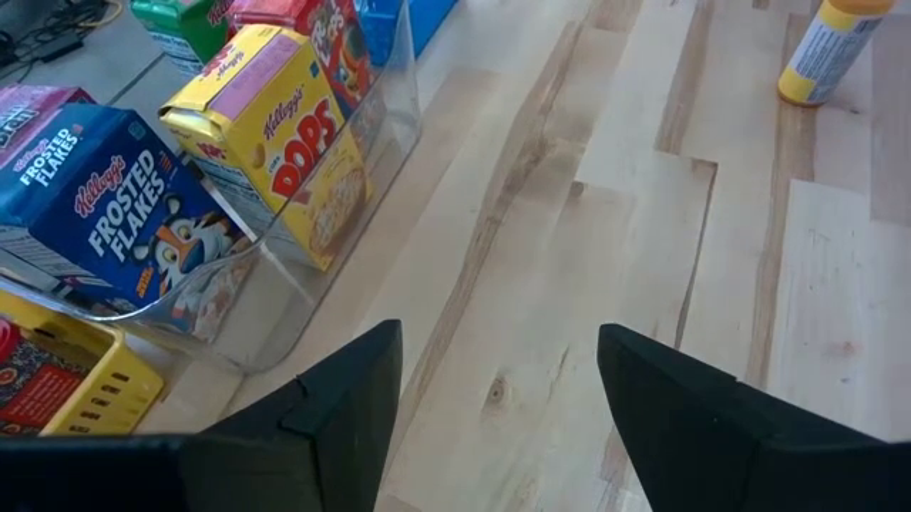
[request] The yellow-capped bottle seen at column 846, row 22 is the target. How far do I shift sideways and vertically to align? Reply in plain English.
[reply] The move is 22.6 centimeters right and 9.8 centimeters up.
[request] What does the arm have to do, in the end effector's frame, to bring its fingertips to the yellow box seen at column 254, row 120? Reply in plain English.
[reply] The hand-frame displacement from the fingertips to the yellow box seen at column 254, row 120 is 10.5 centimeters left, 4.4 centimeters up and 12.2 centimeters forward.
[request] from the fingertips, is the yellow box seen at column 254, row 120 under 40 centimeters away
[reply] Yes
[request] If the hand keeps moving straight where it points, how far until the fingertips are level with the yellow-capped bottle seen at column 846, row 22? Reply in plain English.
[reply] 21.8 centimeters more.
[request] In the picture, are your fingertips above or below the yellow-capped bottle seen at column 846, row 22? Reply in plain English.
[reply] The fingertips appear below the yellow-capped bottle seen at column 846, row 22 in the picture.
